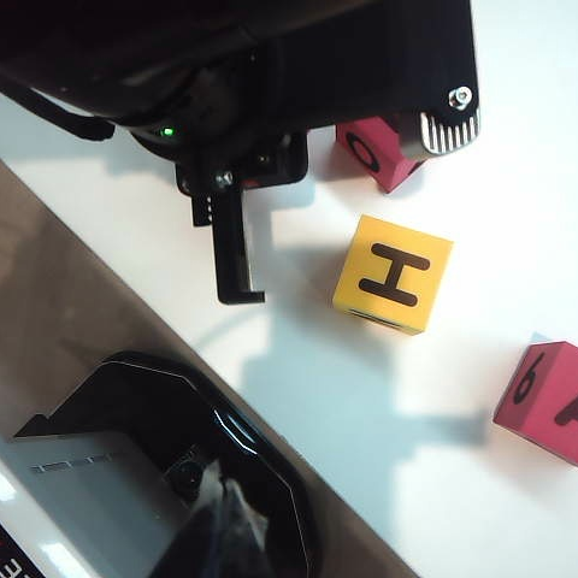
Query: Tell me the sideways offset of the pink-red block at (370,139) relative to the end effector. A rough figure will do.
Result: The side offset from the fingertips to the pink-red block at (370,139) works out to 6 cm to the right.
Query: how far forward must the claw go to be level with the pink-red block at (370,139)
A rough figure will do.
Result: Moving straight along its axis, the tool tip reaches the level of the pink-red block at (370,139) after 24 cm.
